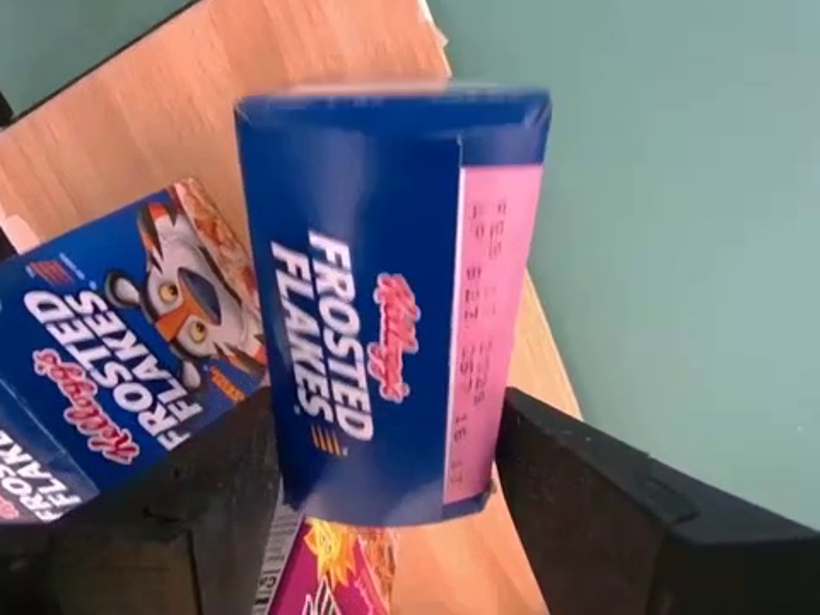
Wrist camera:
### Does the end effector need a leftward or rightward shift to align with the pink Raisin Bran box at (327,571)? Reply in plain English.
Left!

### What advance is still needed to bring the fingertips level with the pink Raisin Bran box at (327,571) in metres? Reply in plain English.
It's 0.048 m.

### Determine whether the blue cereal box at (392,173) is within 0.09 m of the end-effector fingertips. (Y/N)
Y

